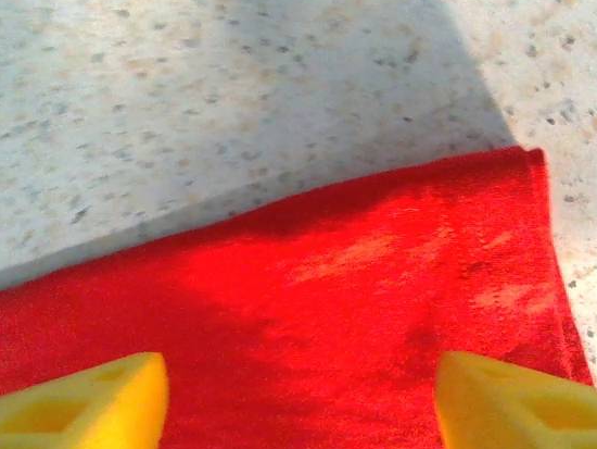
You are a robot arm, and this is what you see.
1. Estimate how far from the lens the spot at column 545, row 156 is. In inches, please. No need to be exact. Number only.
4
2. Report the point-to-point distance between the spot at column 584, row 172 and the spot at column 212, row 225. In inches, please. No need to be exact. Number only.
4
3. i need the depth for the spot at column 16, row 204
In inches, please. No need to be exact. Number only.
6
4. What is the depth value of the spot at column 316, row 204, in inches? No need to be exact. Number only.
4
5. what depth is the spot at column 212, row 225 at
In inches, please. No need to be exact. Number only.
5
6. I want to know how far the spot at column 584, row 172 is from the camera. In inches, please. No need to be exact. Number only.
4
